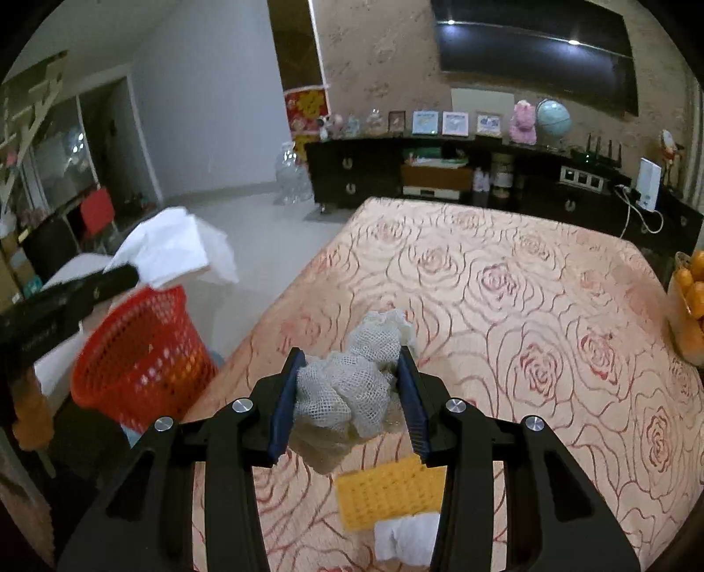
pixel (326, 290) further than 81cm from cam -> no
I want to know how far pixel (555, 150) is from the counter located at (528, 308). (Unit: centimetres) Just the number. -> 115.0
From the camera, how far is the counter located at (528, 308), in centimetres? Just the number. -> 27.4
